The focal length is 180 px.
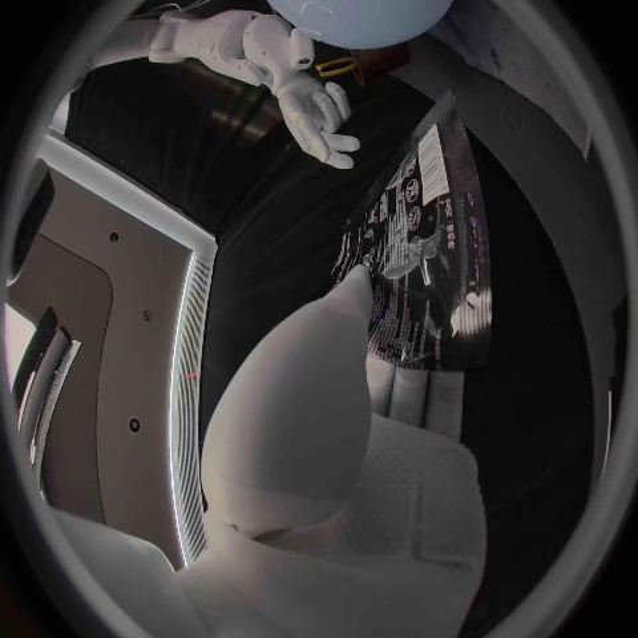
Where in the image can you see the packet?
(425, 254)

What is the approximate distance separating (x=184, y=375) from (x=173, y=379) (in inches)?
3.14

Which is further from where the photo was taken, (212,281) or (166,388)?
(212,281)

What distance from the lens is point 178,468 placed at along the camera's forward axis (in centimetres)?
75.3

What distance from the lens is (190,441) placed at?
2.792 feet

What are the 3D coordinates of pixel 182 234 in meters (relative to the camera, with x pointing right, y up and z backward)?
(-1.096, 0.529, -1.125)

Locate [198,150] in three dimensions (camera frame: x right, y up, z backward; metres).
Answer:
(-0.769, 0.838, -0.791)

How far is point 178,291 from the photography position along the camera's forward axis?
1.07 m

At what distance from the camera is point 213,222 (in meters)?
1.32

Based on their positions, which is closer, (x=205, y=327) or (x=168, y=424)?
(x=168, y=424)

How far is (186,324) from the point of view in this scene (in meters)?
1.08

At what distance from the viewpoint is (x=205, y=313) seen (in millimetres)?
1189

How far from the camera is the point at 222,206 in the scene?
1.22 metres

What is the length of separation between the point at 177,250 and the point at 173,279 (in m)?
0.20

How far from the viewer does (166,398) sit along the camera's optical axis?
86.2cm

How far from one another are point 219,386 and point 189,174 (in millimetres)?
1149

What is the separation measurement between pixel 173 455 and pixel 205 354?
58.8cm
